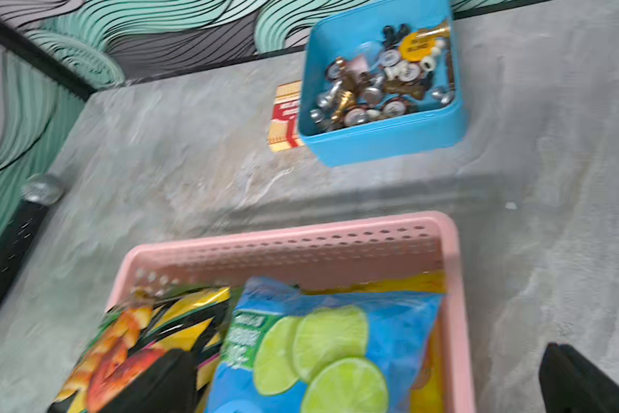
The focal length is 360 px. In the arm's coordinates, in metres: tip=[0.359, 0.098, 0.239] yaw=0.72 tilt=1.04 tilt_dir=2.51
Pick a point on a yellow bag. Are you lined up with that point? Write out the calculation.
Yellow bag: at (427, 398)
Going straight down, the gripper lands at: (449, 380)
Offset right in the picture ≈ -0.019 m
Offset up in the picture ≈ -0.010 m
Picture right, in the arm's axes = (cos(yaw), sin(yaw)) = (cos(0.72), sin(0.72)) = (0.752, 0.659)
Picture up, in the arm's axes = (-sin(yaw), cos(yaw)) = (-0.659, 0.752)
Move = offset right · picture right + offset up · picture up = -0.019 · (0.752, 0.659) + (-0.010) · (-0.659, 0.752) = (-0.008, -0.020) m
New position = tip + move = (0.359, 0.098) + (-0.008, -0.020) = (0.351, 0.078) m
Distance to move = √((-0.008)² + (-0.020)²) = 0.022 m
Lined up (within 0.02 m)? 0.022 ≥ 0.02, so no
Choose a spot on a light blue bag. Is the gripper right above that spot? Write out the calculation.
Light blue bag: at (316, 388)
Going straight down, the gripper lands at: (449, 380)
Offset right in the picture ≈ -0.061 m
Offset up in the picture ≈ -0.005 m
Picture right, in the arm's axes = (cos(yaw), sin(yaw)) = (cos(0.72), sin(0.72)) = (0.752, 0.659)
Picture up, in the arm's axes = (-sin(yaw), cos(yaw)) = (-0.659, 0.752)
Move = offset right · picture right + offset up · picture up = -0.061 · (0.752, 0.659) + (-0.005) · (-0.659, 0.752) = (-0.043, -0.044) m
New position = tip + move = (0.359, 0.098) + (-0.043, -0.044) = (0.316, 0.054) m
Distance to move = √((-0.043)² + (-0.044)²) = 0.062 m
Lined up (within 0.02 m)? 0.062 ≥ 0.02, so no
